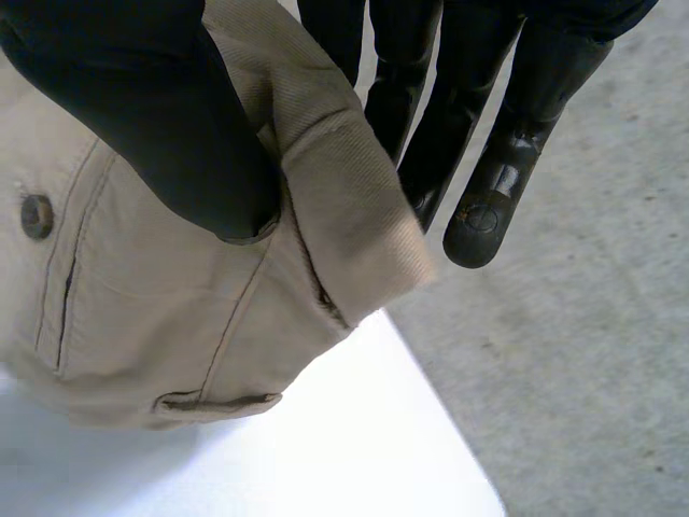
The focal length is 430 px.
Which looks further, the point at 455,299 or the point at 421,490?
the point at 455,299

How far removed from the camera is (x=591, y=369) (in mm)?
549

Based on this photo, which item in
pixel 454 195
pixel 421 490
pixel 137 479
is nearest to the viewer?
pixel 137 479

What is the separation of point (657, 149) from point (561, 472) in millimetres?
439

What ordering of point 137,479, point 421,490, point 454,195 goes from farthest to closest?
point 454,195 → point 421,490 → point 137,479

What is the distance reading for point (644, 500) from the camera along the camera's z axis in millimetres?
544

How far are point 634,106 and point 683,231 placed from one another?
15.6cm

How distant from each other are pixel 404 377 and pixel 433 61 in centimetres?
44.1

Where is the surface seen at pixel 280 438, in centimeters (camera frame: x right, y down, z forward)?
(-5.0, 15.3, 35.1)

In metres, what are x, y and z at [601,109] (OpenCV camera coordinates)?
(0.314, -0.176, 0.507)

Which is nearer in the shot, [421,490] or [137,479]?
[137,479]

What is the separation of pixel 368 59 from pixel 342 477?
1.779 ft

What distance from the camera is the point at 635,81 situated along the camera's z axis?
0.489 m

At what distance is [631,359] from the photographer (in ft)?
1.735

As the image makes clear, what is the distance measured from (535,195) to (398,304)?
246mm

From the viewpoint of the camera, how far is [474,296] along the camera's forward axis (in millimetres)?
601

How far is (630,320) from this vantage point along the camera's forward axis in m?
0.524

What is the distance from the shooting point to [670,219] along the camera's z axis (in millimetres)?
493

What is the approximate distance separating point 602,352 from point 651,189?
21.1 centimetres

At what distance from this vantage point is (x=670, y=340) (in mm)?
509

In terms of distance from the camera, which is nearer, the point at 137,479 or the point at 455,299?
the point at 137,479

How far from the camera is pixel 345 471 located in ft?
1.280

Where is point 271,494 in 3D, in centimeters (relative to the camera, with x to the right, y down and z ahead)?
(-5.2, 18.0, 31.6)
